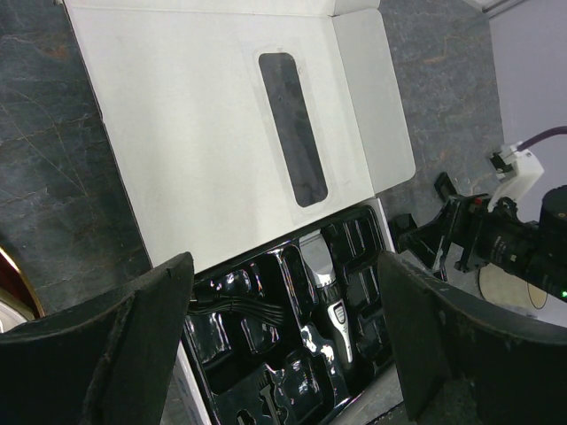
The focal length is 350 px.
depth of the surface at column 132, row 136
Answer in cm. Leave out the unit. 25.1
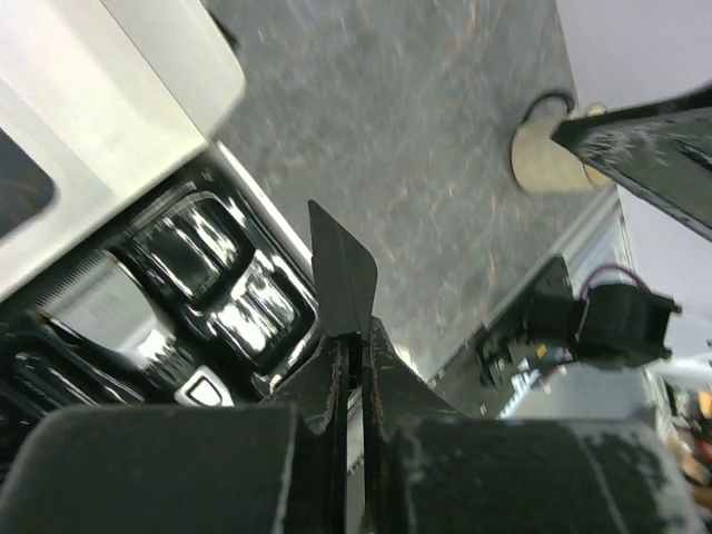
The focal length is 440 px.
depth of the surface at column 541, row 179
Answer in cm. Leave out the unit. 49.2
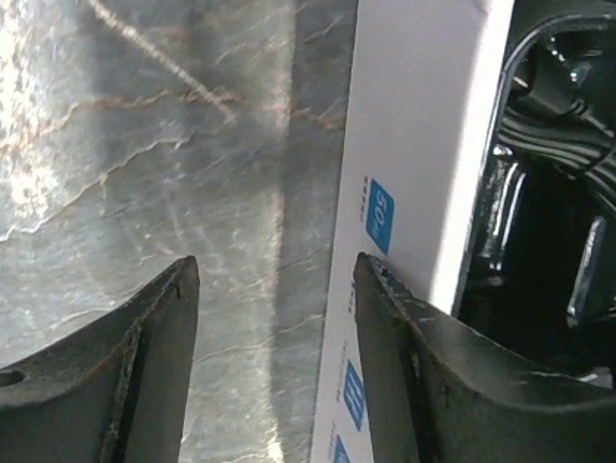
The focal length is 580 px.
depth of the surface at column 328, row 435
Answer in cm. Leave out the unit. 20.0
